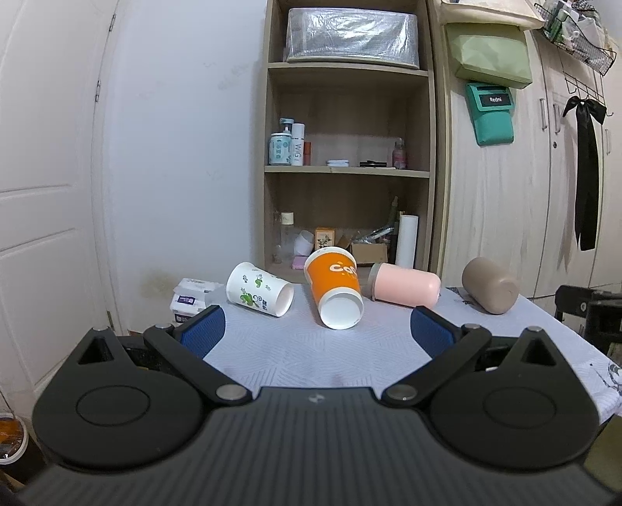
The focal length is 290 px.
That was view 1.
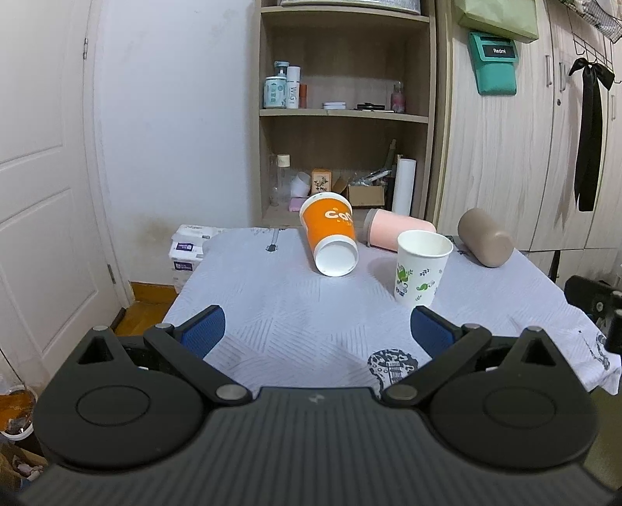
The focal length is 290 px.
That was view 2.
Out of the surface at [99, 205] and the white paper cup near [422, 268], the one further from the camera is the surface at [99, 205].
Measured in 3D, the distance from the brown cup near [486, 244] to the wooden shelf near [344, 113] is 0.52 meters.
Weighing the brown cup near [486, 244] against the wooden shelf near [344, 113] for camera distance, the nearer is the brown cup.
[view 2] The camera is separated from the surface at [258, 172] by 0.81 meters.
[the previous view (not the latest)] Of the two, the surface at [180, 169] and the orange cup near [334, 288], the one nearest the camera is the orange cup near [334, 288].
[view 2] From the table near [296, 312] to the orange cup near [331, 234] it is 0.12 meters.
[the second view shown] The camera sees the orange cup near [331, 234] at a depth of 0.41 meters.
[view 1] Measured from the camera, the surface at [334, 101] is 1.01 meters away.
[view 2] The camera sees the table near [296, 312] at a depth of 0.34 meters.
